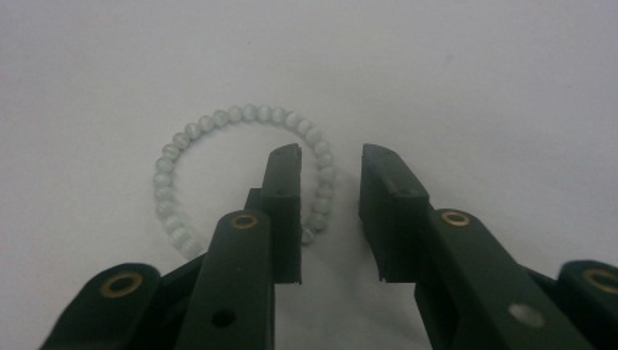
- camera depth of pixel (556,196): 11.1 centimeters
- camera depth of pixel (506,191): 11.2 centimeters
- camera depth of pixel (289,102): 12.9 centimeters
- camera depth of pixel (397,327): 9.2 centimeters
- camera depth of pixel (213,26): 14.9 centimeters
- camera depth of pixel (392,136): 12.2 centimeters
